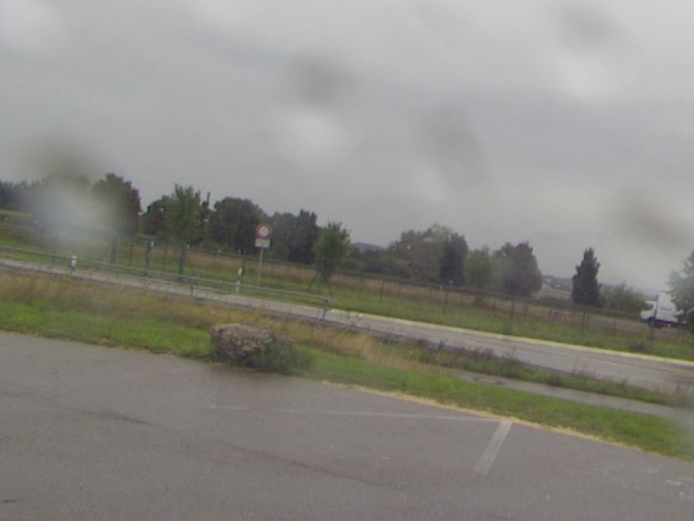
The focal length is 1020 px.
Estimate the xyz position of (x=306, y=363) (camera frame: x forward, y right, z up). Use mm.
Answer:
(12904, -467, -1239)

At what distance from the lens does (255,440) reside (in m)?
8.31

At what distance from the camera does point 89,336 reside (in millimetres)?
13762

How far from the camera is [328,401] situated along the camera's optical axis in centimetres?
1072

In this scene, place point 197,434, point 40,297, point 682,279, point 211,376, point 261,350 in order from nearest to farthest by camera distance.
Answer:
point 197,434 < point 211,376 < point 261,350 < point 40,297 < point 682,279

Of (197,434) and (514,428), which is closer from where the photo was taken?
(197,434)

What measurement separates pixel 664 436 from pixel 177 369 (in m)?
5.45

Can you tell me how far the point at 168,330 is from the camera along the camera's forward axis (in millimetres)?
15233

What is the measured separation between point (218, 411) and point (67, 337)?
4792mm

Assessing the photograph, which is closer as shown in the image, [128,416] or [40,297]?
[128,416]

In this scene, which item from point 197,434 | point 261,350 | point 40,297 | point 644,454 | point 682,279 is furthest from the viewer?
point 682,279

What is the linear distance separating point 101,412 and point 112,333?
5.59 meters

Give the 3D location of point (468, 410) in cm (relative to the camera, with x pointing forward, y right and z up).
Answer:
(1113, 135, -159)

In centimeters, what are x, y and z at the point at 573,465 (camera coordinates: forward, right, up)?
(852, 194, -168)

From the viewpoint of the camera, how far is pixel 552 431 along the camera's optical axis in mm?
10216

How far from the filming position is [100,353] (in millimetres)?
12639

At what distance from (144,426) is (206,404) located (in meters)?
1.39

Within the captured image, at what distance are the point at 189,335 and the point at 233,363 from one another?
8.18 feet

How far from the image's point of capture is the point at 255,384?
1173 centimetres

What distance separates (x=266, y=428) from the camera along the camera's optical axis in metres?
8.90

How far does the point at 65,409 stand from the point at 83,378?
1.79 m

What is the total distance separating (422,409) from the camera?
10.8m

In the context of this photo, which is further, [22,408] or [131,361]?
[131,361]
